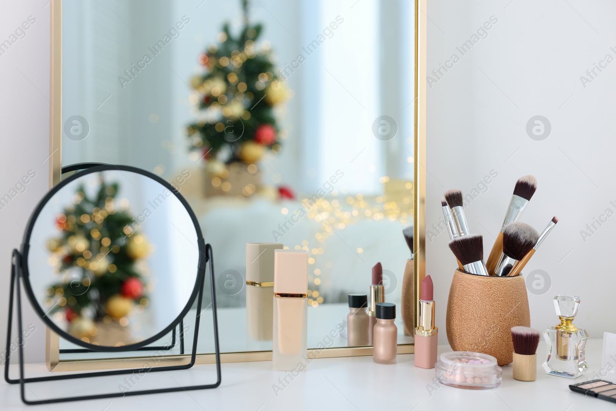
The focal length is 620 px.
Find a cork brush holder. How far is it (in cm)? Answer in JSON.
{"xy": [486, 313], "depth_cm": 66.4}
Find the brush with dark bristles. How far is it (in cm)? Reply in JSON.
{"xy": [513, 213], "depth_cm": 71.2}
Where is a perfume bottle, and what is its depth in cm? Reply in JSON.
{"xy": [565, 341], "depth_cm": 66.1}
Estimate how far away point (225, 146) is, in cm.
69.5
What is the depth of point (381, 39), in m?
0.74
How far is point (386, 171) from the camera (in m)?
0.74
